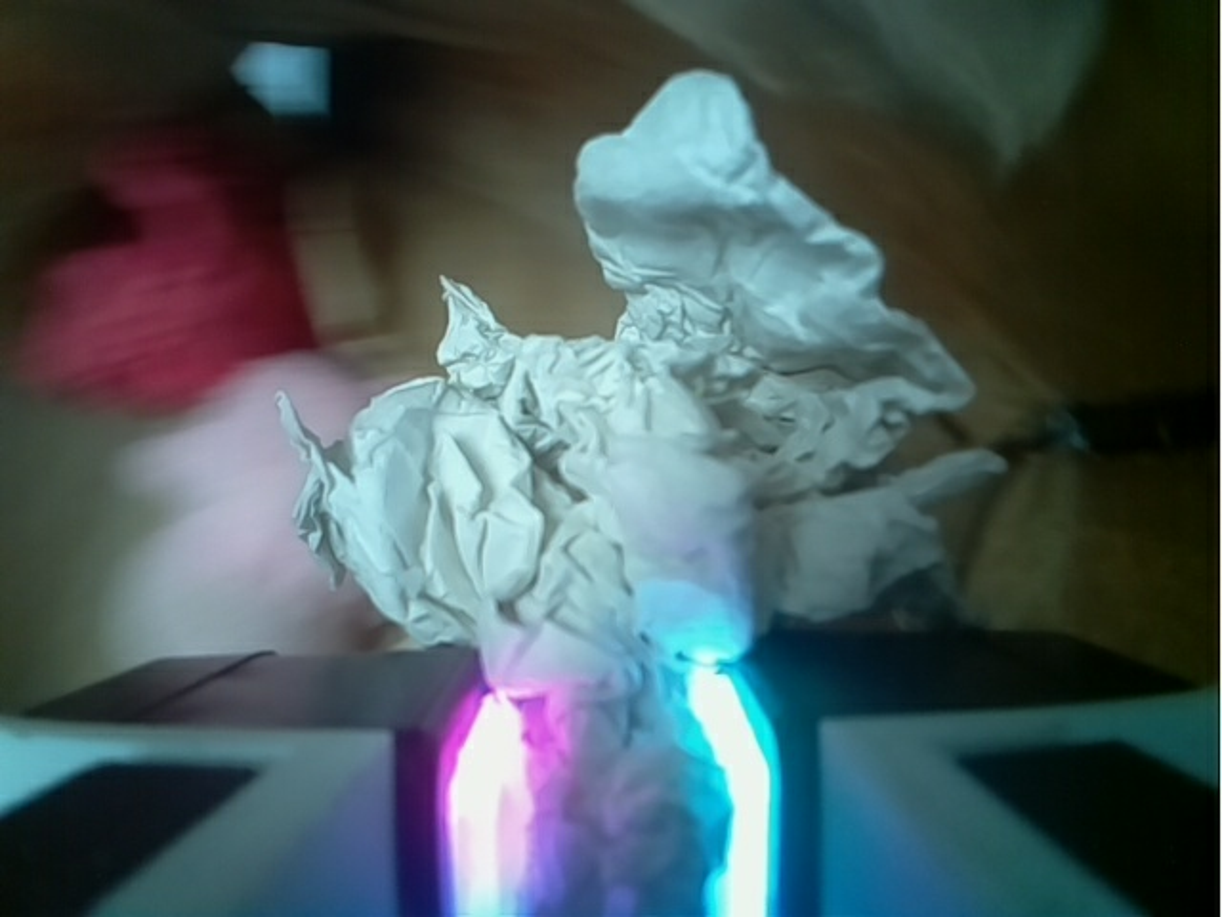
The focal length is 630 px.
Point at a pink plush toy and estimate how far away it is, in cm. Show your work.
Location: (146, 319)
Edges: (120, 147), (179, 408)
Span in the image = √((179 - 120)² + (408 - 147)²) = 268 px
Real span ≈ 4.4 cm
Depth = focal length × real span / span in the image = 630 × 4.4 / 268 = 10.3 cm
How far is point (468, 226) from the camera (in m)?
0.137
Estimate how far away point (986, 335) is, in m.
0.108
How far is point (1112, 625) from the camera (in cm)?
9.7
